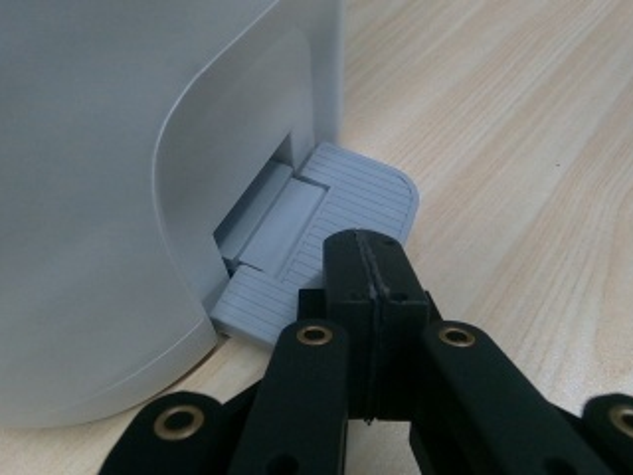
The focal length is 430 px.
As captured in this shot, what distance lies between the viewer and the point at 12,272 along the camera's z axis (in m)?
0.07

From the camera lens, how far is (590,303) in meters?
0.12

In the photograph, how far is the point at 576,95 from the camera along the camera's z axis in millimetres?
177

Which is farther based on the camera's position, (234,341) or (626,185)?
(626,185)

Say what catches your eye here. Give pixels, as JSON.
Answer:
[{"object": "pedal", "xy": [327, 232]}]

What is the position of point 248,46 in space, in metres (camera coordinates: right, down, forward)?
(-0.013, -0.036, 0.080)

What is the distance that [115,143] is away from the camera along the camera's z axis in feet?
0.21

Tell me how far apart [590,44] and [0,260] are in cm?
24.1

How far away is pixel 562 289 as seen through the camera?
125mm

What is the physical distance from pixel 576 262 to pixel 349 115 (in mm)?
101

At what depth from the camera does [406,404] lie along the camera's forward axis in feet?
0.26

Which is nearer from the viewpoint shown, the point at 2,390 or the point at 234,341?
the point at 2,390

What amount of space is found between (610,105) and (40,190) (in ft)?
0.65

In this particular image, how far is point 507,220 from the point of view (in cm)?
14.1

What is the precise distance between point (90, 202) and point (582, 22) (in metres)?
0.24

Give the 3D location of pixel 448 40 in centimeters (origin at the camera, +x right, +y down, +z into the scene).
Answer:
(6.5, -9.7, 20.9)

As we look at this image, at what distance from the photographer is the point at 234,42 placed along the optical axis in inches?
2.98

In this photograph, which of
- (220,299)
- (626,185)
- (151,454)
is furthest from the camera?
(626,185)
